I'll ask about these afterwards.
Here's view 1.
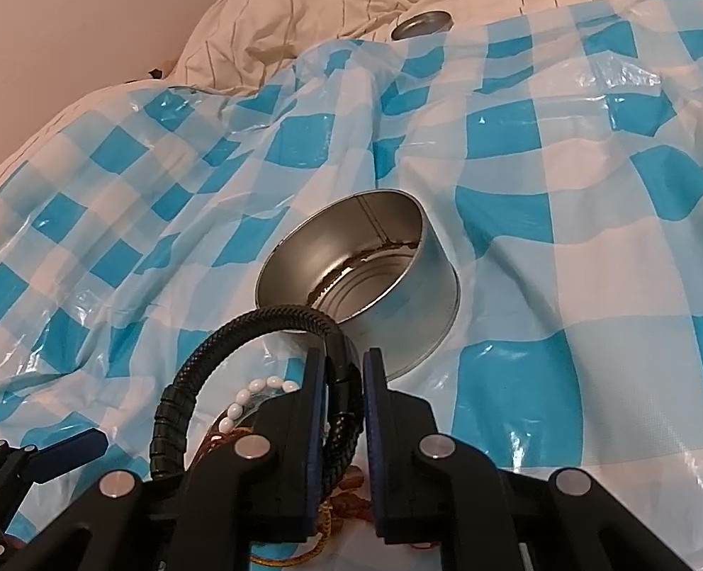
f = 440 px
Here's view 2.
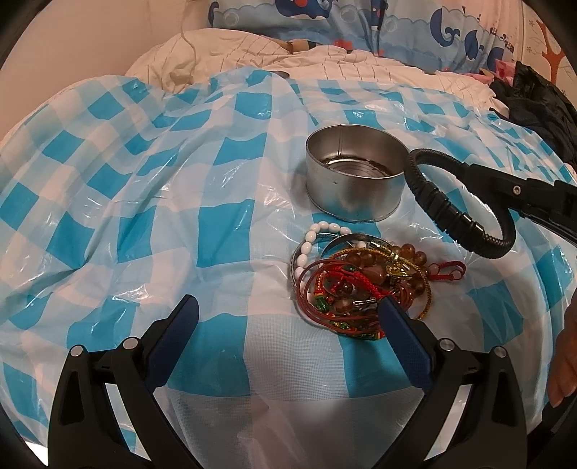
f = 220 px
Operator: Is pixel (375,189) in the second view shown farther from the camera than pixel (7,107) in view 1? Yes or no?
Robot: no
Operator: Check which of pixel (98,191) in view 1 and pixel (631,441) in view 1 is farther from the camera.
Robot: pixel (98,191) in view 1
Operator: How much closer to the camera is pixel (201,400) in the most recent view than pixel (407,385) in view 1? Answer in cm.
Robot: 10.2 cm
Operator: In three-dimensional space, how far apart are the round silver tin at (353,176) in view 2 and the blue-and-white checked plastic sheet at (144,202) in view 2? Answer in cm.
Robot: around 18.8 cm
